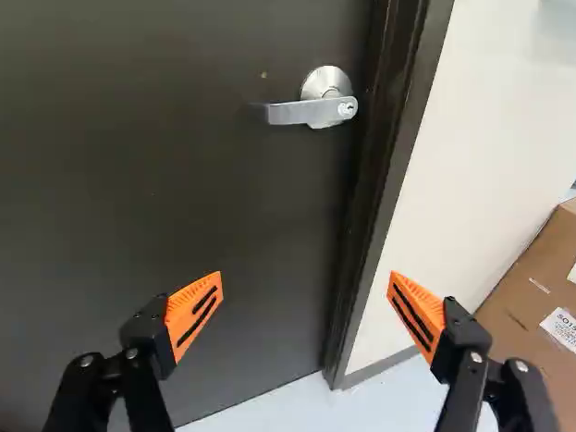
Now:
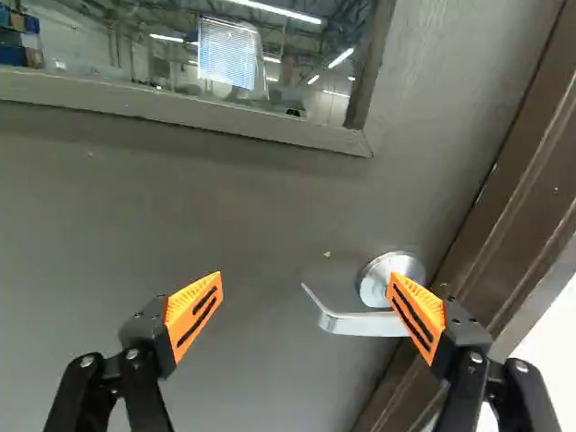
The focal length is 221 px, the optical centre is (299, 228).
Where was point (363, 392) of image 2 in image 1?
[333, 224]
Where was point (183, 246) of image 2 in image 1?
[136, 79]
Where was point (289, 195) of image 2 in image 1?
[214, 9]
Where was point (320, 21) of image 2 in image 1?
out of view
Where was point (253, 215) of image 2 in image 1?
[188, 35]
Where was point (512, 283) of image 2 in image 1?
[407, 52]
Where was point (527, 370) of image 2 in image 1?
on the gripper
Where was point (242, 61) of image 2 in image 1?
out of view
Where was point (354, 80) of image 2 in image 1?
out of view
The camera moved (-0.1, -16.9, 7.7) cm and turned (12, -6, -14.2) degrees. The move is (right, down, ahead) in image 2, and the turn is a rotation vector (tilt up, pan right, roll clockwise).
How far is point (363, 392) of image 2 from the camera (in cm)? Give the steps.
Match in image 1: (333, 224)
Lens distortion: small
Without the rotation = (333, 224) rotated by (-12, 6, 14.2) degrees = (352, 283)
Shift in y = 283 - 392 = -109 px
Pixels from centre = 283 - 228 = 55 px
Depth = (focal length · move down - pixels from centre · move ahead) / shift = (221 · (-16.9) - 55 · 7.7) / (-109) = (-3734.9 - 423.5) / (-109) = -4158.4 / (-109) = 38.2 cm
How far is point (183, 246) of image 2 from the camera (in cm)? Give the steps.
Match in image 1: (136, 79)
Lens distortion: small
Without the rotation = (136, 79) rotated by (-12, 6, 14.2) degrees = (214, 119)
Shift in y = 119 - 246 = -127 px
Pixels from centre = 119 - 228 = -109 px
Depth = (focal length · move down - pixels from centre · move ahead) / shift = (221 · (-16.9) - (-109) · 7.7) / (-127) = (-3734.9 - (-839.3)) / (-127) = -2895.6 / (-127) = 22.8 cm
